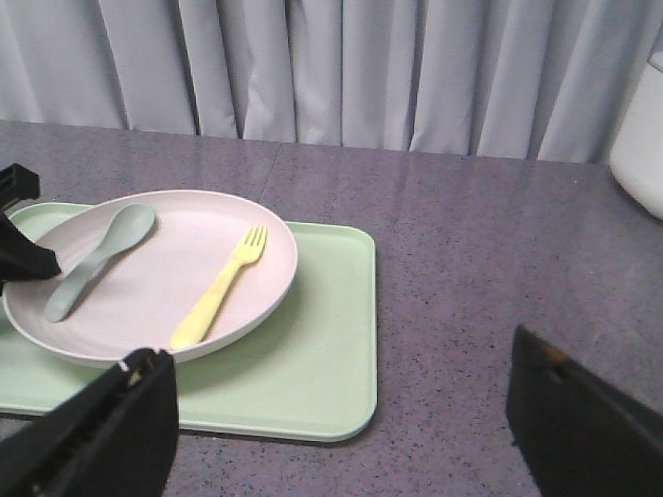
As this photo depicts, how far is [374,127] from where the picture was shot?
764mm

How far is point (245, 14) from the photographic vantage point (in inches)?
27.63

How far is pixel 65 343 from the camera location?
15.62 inches

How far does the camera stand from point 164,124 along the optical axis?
0.790 meters

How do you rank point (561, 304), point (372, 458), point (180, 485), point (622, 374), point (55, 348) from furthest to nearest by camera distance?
point (561, 304), point (622, 374), point (55, 348), point (372, 458), point (180, 485)

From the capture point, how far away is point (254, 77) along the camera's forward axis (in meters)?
0.746

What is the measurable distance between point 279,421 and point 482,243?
314mm

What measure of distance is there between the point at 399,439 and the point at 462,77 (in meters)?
0.518

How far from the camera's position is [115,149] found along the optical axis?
723 mm

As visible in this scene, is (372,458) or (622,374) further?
(622,374)

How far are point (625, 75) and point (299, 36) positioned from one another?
44.1 cm

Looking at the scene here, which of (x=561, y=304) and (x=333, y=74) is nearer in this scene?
(x=561, y=304)

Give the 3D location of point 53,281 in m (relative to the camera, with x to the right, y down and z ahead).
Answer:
(-0.237, 0.028, 0.447)

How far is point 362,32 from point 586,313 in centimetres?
44.2

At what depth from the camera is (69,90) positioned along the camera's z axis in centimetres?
76.9

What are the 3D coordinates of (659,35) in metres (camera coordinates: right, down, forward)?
(0.407, -0.265, 0.650)

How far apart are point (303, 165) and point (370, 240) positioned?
0.219 metres

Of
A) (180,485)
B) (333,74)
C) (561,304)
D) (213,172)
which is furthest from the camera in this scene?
(333,74)

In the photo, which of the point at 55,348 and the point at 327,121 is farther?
the point at 327,121

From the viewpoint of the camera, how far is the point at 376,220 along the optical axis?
0.598 metres

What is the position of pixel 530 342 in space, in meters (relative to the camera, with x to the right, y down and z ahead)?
(0.041, 0.019, 0.109)

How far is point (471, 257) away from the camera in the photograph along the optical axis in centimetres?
54.4

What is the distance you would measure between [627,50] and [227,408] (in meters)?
0.666
